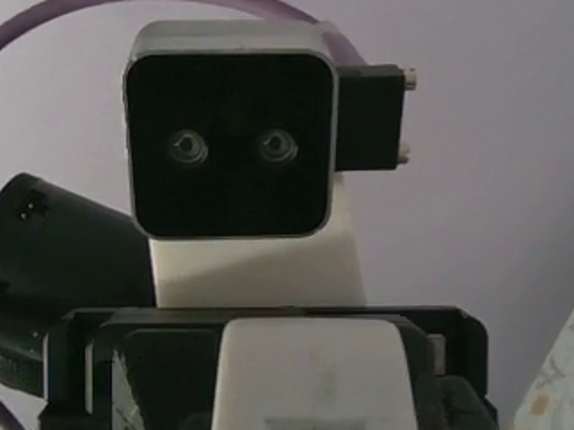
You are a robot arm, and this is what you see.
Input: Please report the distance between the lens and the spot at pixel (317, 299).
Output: 17.2cm.
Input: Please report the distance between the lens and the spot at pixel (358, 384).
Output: 8.0cm.
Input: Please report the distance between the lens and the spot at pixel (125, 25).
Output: 69.0cm.
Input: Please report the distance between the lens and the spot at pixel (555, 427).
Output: 67.2cm.
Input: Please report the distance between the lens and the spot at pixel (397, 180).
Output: 74.8cm.
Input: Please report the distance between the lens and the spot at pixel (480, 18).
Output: 73.5cm.
